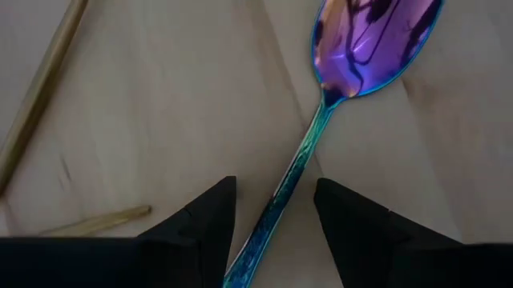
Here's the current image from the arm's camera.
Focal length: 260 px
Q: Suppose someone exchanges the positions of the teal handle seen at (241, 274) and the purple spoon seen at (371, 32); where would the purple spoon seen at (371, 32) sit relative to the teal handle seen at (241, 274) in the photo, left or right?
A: left
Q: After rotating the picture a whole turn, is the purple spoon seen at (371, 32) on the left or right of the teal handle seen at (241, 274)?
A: right
